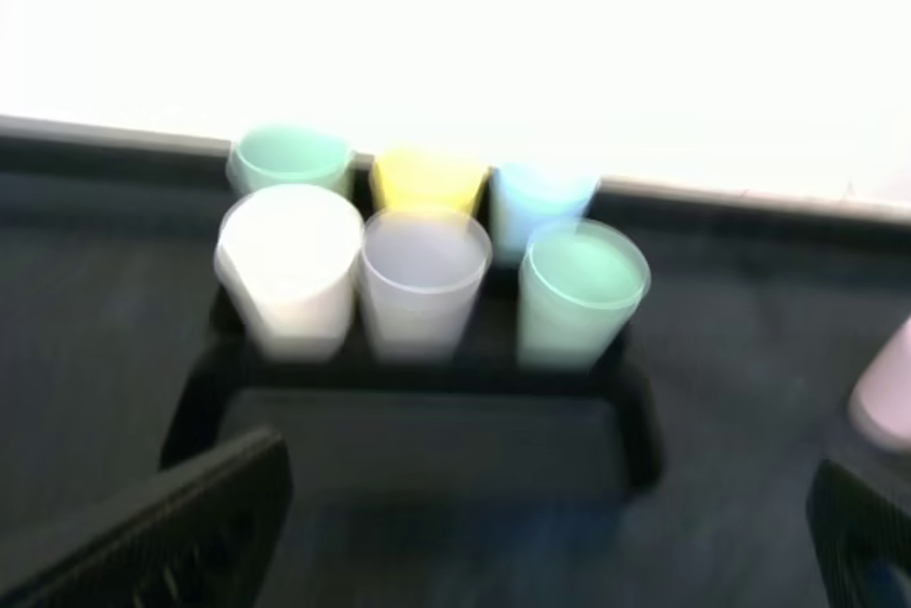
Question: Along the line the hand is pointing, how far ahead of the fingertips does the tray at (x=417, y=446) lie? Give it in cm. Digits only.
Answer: 18.5

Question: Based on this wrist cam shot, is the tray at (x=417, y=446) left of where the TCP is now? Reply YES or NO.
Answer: YES.

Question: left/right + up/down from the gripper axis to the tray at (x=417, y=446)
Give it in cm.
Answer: left: 7.6 and down: 15.2

